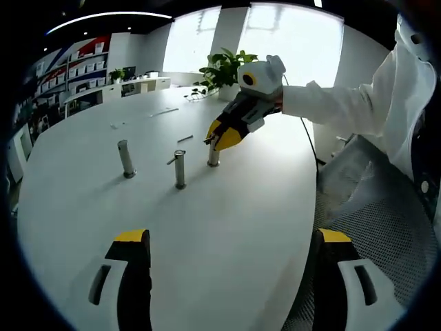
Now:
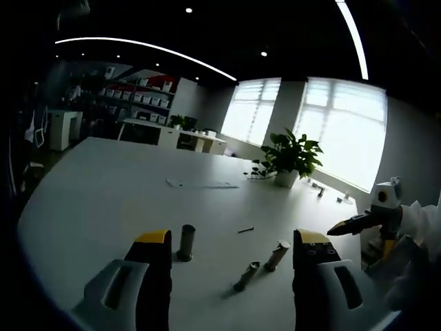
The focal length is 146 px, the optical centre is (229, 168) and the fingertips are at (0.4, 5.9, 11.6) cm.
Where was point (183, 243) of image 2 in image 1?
[123, 160]
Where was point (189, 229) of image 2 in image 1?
[123, 145]
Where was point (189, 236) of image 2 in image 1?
[124, 150]
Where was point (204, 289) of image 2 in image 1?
[149, 194]
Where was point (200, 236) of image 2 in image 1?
[142, 155]
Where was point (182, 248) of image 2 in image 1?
[124, 167]
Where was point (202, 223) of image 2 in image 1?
[144, 145]
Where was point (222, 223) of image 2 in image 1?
[163, 139]
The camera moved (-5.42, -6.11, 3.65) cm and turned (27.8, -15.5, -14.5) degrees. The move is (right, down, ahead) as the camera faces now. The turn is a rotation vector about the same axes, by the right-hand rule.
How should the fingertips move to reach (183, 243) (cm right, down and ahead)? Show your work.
In image 1: (123, 160)
Lens distortion: too large to triangulate
Estimated depth ≈ 18.7 cm
Right of the camera ≈ -6.8 cm
Down from the camera ≈ 11.1 cm
From the fingertips = (right, down, depth) - fingertips = (-6.8, 11.1, 18.7) - (0.4, 5.9, 11.6) = (-7.2, 5.2, 7.1) cm
Would the fingertips close on that exact spot? no
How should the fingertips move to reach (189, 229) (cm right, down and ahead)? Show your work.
In image 1: (123, 145)
Lens distortion: too large to triangulate
Estimated depth ≈ 18.8 cm
Right of the camera ≈ -5.6 cm
Down from the camera ≈ 8.7 cm
From the fingertips = (right, down, depth) - fingertips = (-5.6, 8.7, 18.8) - (0.4, 5.9, 11.6) = (-6.0, 2.8, 7.2) cm
Would the fingertips close on that exact spot? no
